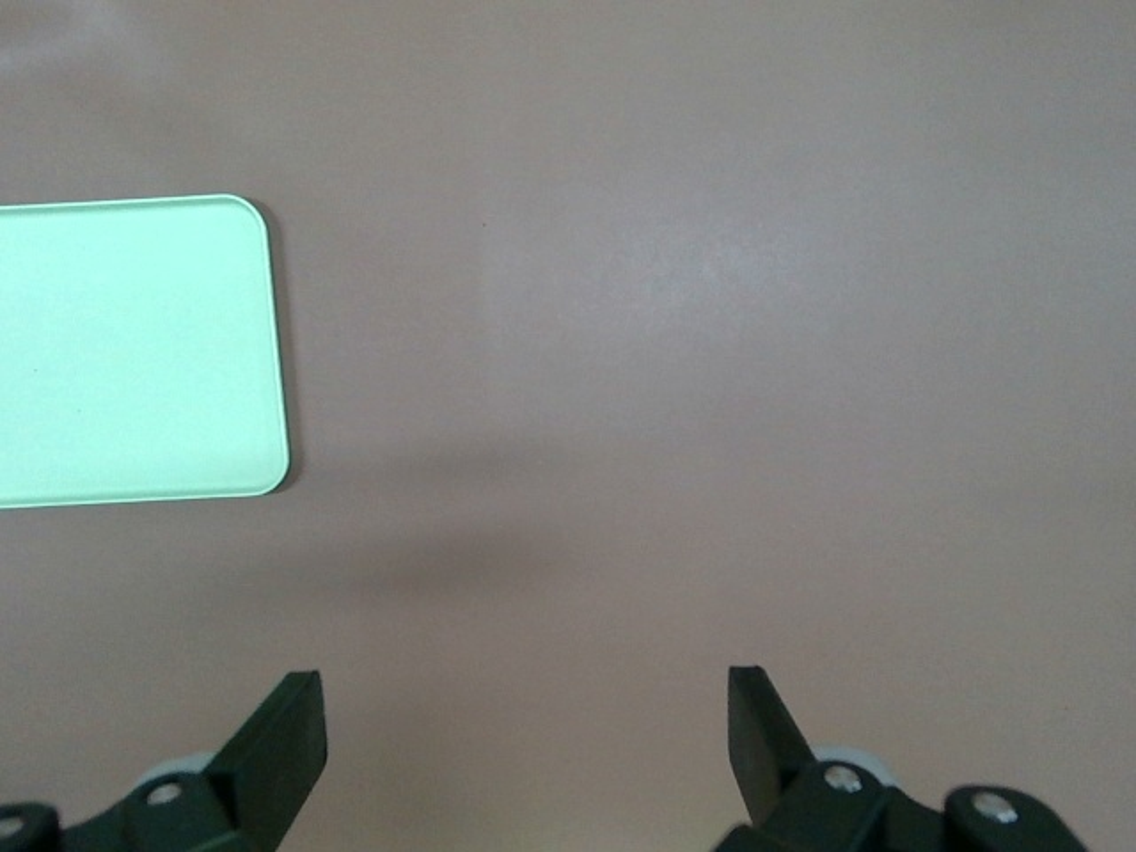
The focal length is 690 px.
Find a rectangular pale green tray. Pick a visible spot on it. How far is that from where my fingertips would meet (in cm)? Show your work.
Where the fingertips would meet: at (527, 679), depth ≈ 16.4 cm
Rectangular pale green tray: at (144, 394), depth ≈ 61.7 cm
Forward = object depth - fingertip depth = 61.7 - 16.4 = 45.3 cm
Right of the fingertips ≈ -37.6 cm
Down from the fingertips ≈ -9.0 cm
Distance = √(forward² + right² + down²) = √(45.3² + (-37.6)² + (-9.0)²) = 59.6 cm
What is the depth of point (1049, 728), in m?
0.651
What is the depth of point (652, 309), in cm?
60.8
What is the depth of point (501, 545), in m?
0.635
